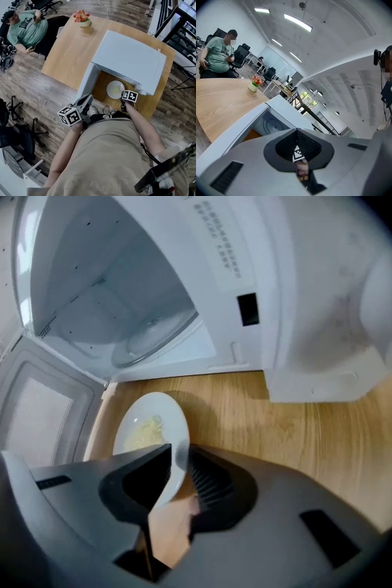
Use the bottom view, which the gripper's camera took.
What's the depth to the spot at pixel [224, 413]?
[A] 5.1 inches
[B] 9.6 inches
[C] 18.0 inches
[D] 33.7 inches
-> [A]
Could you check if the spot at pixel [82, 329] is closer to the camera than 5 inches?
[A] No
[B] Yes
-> [A]
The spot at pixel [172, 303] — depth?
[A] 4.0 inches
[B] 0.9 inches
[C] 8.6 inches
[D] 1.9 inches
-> [C]
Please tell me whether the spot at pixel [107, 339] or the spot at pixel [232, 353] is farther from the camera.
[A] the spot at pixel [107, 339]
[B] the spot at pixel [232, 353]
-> [A]
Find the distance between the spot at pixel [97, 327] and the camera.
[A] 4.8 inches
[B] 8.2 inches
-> [B]
